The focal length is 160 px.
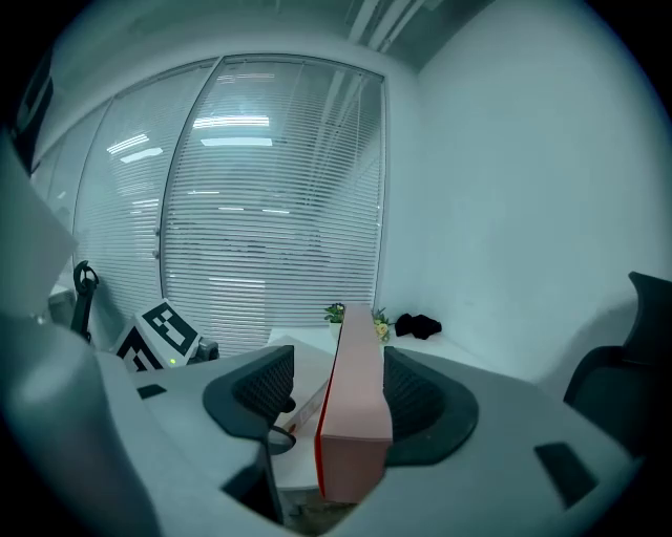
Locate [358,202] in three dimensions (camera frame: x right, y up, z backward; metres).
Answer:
(0.108, 0.330, -0.756)

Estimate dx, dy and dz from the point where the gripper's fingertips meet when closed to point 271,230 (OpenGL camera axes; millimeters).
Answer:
(-283, 224, -558)

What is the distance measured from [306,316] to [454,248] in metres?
0.779

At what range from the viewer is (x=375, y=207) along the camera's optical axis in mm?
783

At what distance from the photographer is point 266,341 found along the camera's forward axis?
27.68 inches

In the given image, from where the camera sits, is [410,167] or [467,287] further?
[410,167]

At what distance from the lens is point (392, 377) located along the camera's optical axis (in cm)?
7.5

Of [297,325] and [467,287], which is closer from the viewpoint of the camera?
[467,287]

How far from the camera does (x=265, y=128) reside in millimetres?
584

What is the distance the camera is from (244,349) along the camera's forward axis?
679 mm

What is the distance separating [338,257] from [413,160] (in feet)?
2.291

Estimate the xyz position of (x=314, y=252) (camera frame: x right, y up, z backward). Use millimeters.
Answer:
(-104, 76, -726)

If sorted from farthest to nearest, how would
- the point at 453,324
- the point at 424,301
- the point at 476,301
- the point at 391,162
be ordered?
1. the point at 424,301
2. the point at 391,162
3. the point at 453,324
4. the point at 476,301

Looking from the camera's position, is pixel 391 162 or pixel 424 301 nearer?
pixel 391 162

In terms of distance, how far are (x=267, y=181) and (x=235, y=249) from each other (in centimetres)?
33.3

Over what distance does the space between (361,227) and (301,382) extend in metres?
0.688

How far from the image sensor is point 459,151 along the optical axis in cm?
55.3

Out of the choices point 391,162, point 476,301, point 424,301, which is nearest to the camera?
point 476,301

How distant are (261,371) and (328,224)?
28.12 inches

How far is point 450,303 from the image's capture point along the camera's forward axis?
25.56 inches

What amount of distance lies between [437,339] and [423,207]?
2.286ft

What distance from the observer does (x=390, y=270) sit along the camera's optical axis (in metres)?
0.781

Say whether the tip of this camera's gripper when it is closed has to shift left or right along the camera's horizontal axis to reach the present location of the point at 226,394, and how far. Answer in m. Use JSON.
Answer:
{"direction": "left", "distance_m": 0.030}

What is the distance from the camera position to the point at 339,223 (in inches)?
29.24

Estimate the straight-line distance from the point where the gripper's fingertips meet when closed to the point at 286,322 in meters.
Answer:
0.689

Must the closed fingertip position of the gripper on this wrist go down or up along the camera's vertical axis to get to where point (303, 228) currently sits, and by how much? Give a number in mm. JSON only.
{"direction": "up", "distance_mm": 238}

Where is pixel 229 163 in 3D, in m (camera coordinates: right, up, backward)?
(-0.496, 0.489, -0.570)
